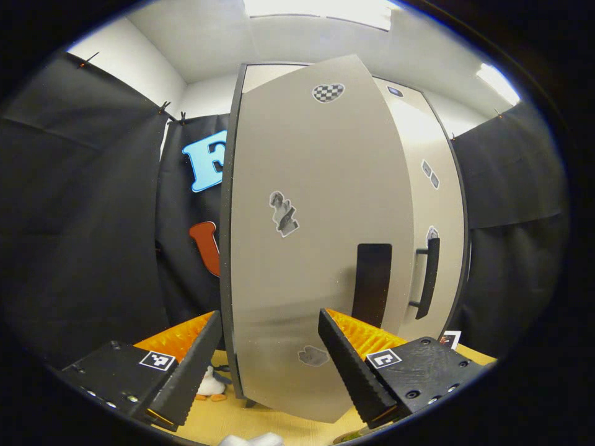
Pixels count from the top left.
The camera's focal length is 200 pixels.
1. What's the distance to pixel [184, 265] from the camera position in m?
0.823
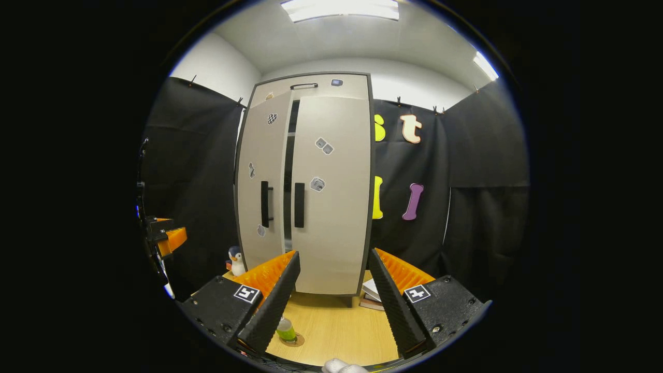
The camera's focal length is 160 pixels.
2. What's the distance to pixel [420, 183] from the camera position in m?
0.976
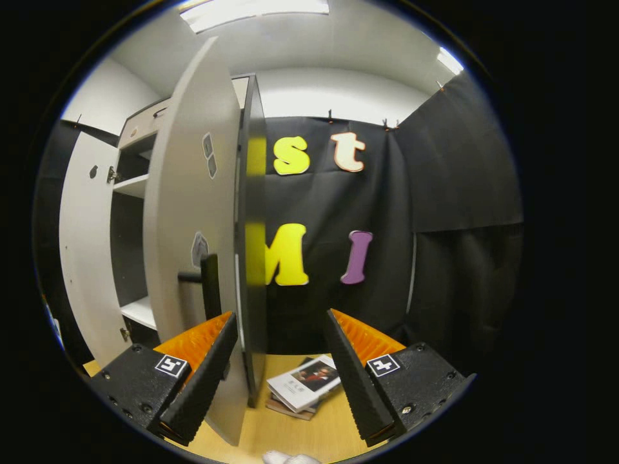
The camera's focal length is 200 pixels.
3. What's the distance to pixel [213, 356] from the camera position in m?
0.075
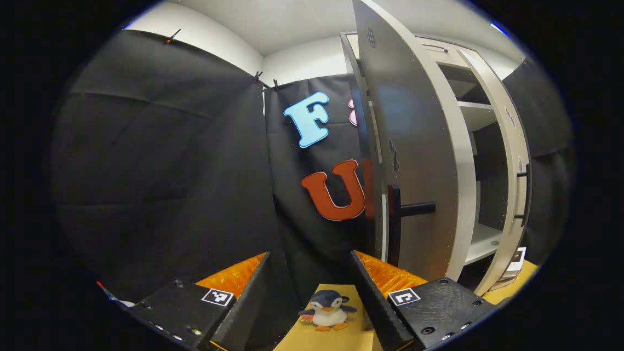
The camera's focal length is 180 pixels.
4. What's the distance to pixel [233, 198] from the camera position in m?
0.686
